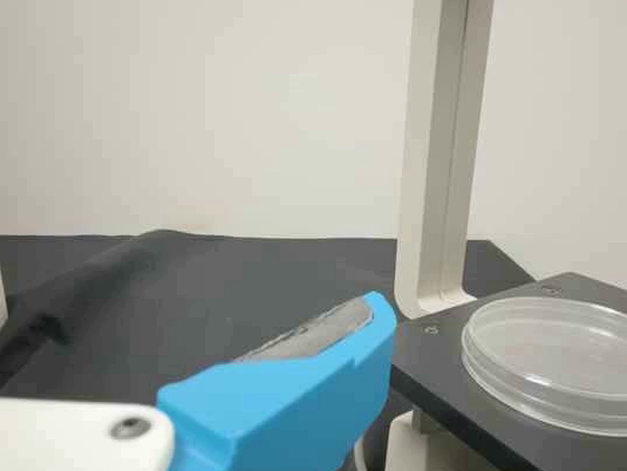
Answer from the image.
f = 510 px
- farther one between the point at [292, 189] and the point at [465, 350]: the point at [292, 189]
- the point at [56, 54]/the point at [406, 297] farther from lens: the point at [56, 54]
- camera range to the point at [334, 171]: 1051 mm
